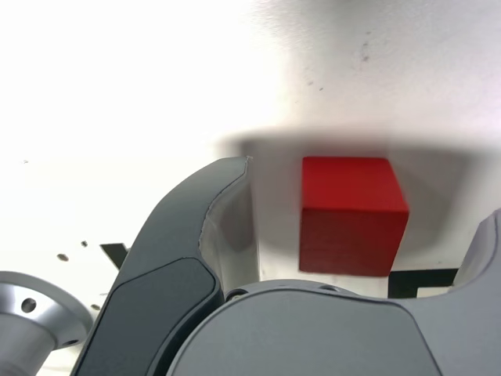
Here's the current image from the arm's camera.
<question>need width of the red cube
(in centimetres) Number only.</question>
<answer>3.8</answer>
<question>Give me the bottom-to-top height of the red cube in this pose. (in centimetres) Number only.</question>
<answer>4.6</answer>
